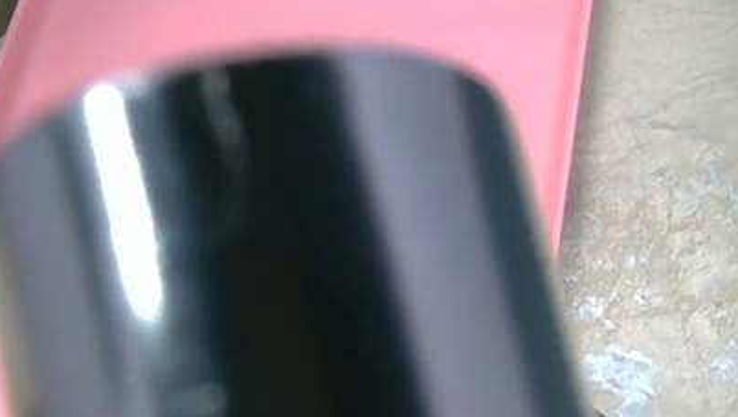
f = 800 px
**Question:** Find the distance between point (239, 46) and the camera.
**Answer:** ~0.322 metres.

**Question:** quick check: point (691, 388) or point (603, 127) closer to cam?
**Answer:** Point (691, 388).

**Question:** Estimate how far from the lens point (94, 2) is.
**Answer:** ~0.337 metres.

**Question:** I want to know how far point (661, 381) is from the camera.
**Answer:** ~0.257 metres.

